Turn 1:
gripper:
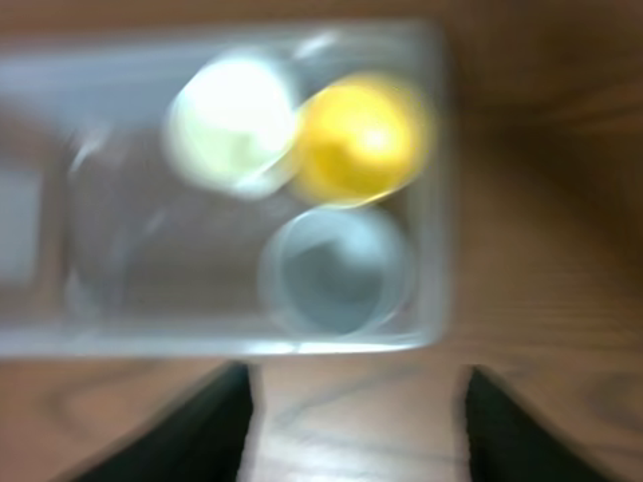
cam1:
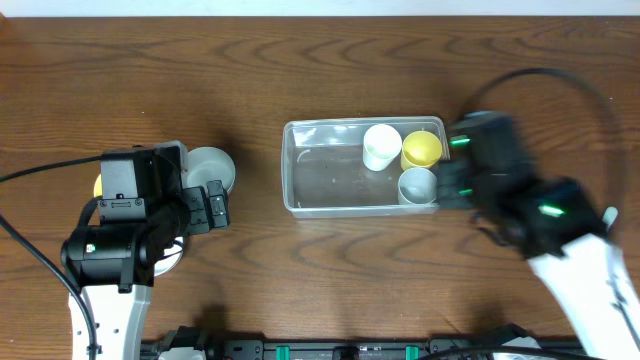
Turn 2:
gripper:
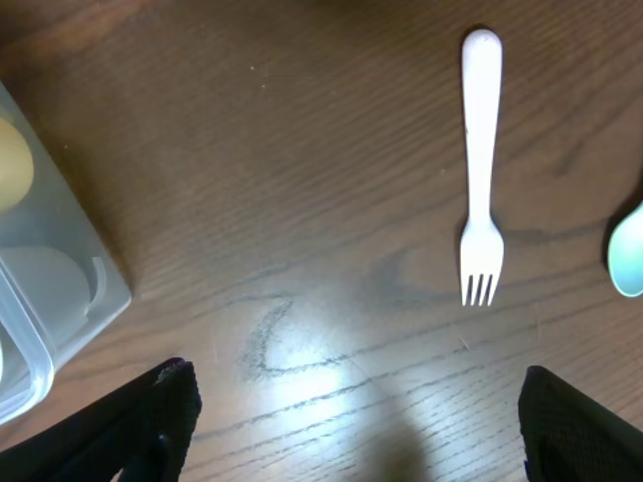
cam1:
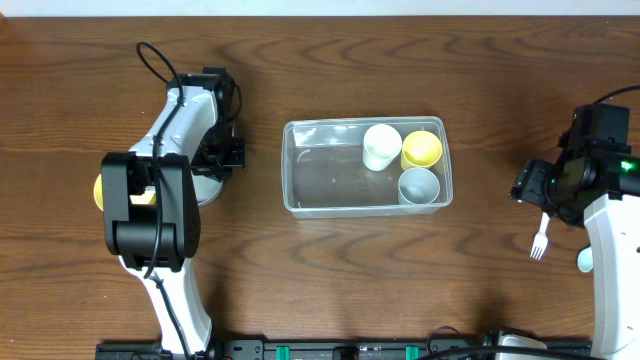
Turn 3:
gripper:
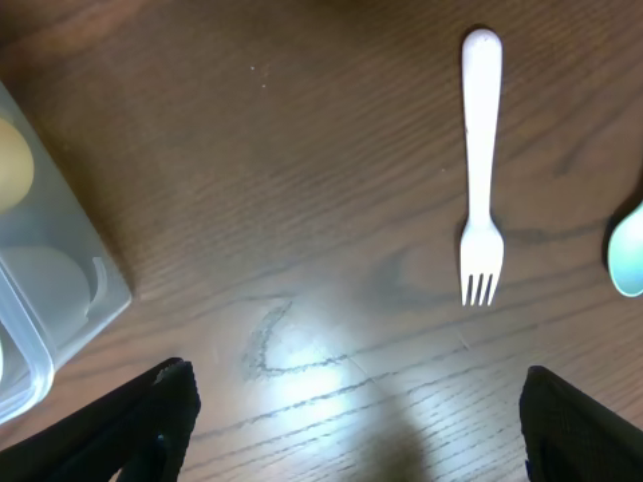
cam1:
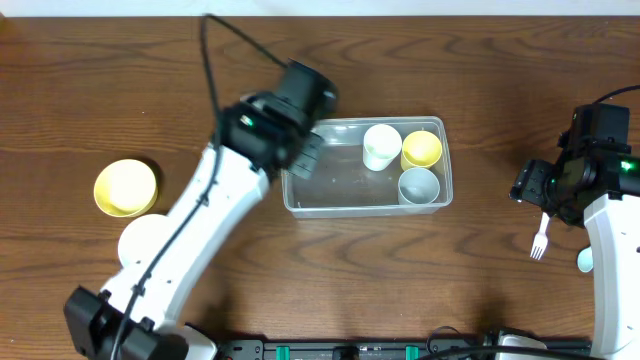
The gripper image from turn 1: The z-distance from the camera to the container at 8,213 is 15.6 inches.
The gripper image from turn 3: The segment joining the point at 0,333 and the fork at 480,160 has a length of 9.7 inches.
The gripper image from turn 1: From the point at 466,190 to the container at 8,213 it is 15.3 inches.
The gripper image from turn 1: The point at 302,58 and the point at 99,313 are 10.6 inches apart.
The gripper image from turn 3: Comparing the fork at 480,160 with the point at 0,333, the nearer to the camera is the point at 0,333.
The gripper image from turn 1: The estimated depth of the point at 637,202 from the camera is 12.0 inches.
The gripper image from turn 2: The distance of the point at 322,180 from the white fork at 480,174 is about 3.6 inches.
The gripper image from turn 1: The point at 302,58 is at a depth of 14.2 inches.
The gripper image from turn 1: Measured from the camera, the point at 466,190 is 12.9 inches away.
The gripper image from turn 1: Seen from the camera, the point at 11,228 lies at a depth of 15.5 inches.
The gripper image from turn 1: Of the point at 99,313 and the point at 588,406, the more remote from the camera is the point at 99,313.
